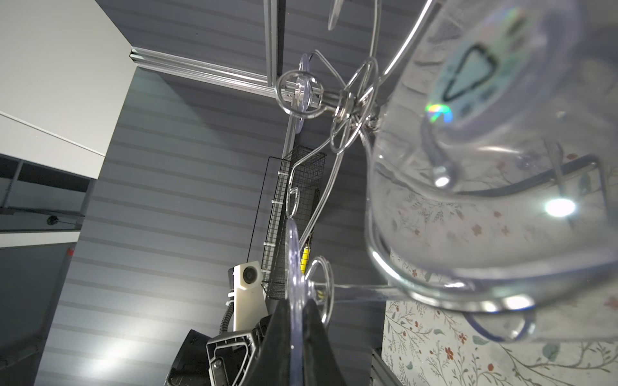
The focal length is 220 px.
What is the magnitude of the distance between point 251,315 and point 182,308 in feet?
1.574

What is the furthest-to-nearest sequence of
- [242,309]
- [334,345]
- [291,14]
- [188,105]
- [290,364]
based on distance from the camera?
1. [188,105]
2. [334,345]
3. [291,14]
4. [242,309]
5. [290,364]

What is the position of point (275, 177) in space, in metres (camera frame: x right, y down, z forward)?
(-0.074, -0.035, 0.723)

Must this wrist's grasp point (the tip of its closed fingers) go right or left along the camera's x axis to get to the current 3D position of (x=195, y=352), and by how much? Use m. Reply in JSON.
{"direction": "left", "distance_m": 0.135}

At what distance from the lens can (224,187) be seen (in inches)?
27.76

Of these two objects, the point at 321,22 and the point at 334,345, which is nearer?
the point at 321,22

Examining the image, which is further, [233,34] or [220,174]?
[220,174]

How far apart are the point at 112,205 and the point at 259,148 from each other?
476mm

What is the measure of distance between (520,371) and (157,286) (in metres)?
0.797

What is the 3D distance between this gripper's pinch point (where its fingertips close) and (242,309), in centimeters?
22.6

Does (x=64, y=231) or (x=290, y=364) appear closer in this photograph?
(x=290, y=364)

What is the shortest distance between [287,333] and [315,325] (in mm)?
12

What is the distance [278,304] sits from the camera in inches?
3.19

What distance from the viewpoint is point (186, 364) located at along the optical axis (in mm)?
278

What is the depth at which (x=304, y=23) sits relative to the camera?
1.736 feet

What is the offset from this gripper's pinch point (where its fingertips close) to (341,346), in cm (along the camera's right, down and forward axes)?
(13.8, 40.7, 57.1)

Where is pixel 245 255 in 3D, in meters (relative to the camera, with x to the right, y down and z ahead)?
(-0.165, 0.197, 0.678)

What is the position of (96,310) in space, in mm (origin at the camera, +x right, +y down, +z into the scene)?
(-572, 327, 614)

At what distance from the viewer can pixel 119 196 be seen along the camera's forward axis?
0.669 meters

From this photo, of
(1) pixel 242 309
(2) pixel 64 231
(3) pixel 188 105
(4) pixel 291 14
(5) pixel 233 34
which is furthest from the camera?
(2) pixel 64 231

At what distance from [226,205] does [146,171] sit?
27.1cm

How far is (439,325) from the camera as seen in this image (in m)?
0.436

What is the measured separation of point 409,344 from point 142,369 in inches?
28.18

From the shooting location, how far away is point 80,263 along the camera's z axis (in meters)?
0.628

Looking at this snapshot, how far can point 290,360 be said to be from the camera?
0.200 ft

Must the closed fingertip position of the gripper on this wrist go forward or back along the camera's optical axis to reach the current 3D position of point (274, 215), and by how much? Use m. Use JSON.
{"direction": "forward", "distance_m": 0.593}

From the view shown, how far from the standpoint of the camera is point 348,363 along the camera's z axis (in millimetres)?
660
